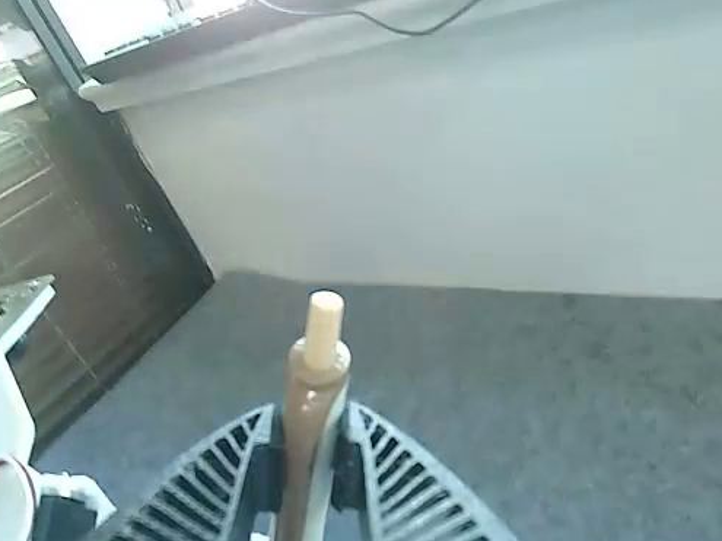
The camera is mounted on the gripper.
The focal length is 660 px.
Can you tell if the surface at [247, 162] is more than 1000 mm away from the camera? No.
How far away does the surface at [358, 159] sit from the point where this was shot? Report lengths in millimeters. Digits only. 596
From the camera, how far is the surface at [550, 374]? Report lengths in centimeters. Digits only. 50.8
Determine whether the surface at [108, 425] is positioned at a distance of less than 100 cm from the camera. Yes.
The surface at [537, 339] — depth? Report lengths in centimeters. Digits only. 54.8
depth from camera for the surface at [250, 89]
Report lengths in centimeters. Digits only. 60.6
